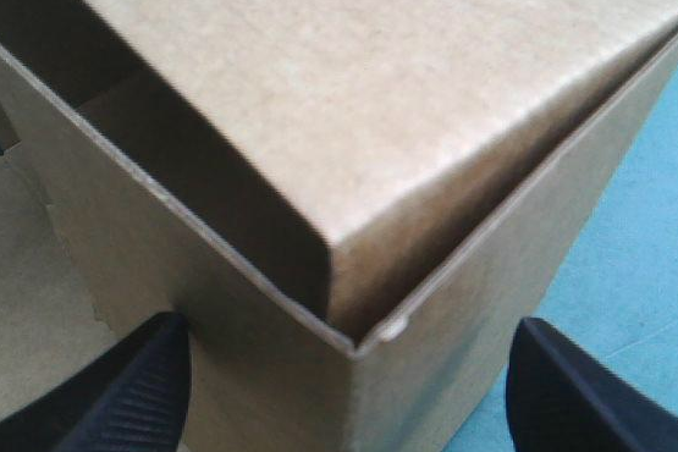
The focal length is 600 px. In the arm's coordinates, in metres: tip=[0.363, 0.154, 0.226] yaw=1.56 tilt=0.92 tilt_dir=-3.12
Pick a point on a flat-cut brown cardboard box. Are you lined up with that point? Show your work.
Flat-cut brown cardboard box: at (318, 419)
Where the gripper would land, going straight down: (349, 357)
Error right in the picture ≈ -0.005 m
Error up in the picture ≈ -0.015 m
Picture right, in the arm's axes = (cos(yaw), sin(yaw)) = (cos(1.56), sin(1.56)) = (0.011, 1.000)
Picture up, in the arm's axes = (-sin(yaw), cos(yaw)) = (-1.000, 0.011)
Move = error right · picture right + error up · picture up = -0.005 · (0.011, 1.000) + (-0.015) · (-1.000, 0.011) = (0.015, -0.005) m
New position = tip + move = (0.363, 0.154) + (0.015, -0.005) = (0.378, 0.149) m
Length of the move = √(0.015² + (-0.005)²) = 0.016 m
Lined up (within 0.02 m)? 0.016 < 0.02, so yes
